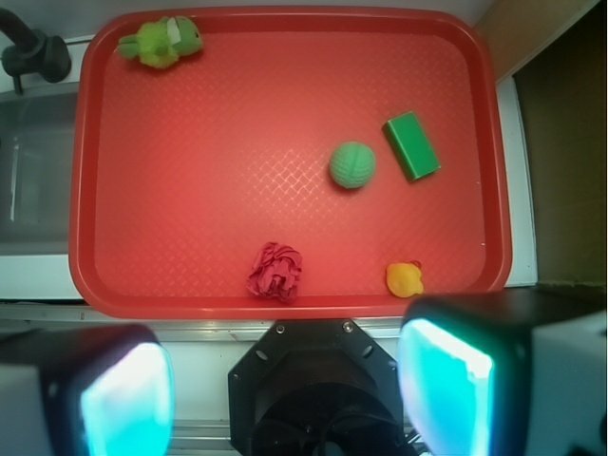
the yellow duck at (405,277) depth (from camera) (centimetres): 29
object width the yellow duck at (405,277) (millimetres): 34
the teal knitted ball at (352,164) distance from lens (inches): 11
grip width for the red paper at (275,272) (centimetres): 4
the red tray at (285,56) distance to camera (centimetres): 32
